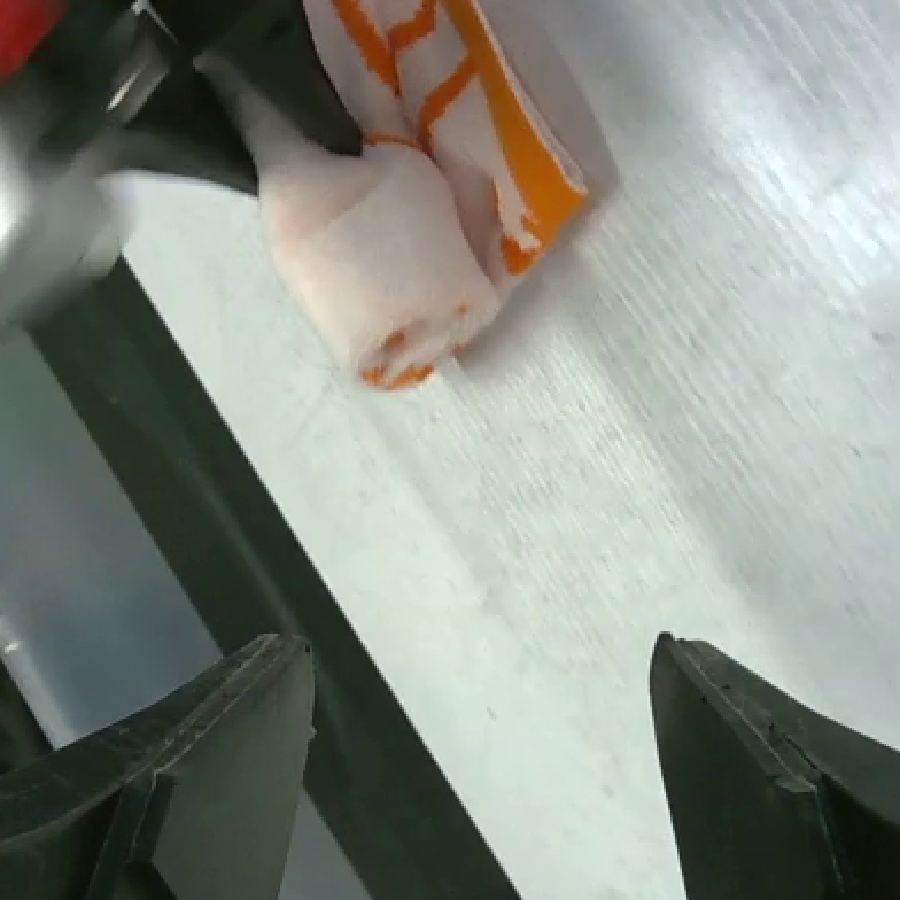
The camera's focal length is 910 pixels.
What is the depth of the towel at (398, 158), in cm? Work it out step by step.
True size ≈ 8.1 cm
Endpoints: (267, 237), (519, 87)
Apparent size = √((519 − 267)² + (237 − 87)²) = 293 px
Distance = focal length × true size ÷ apparent size = 910 × 8.1 ÷ 293 = 25.2 cm
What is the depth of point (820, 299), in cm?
21.3
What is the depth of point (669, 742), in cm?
14.1
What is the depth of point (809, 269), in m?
0.212
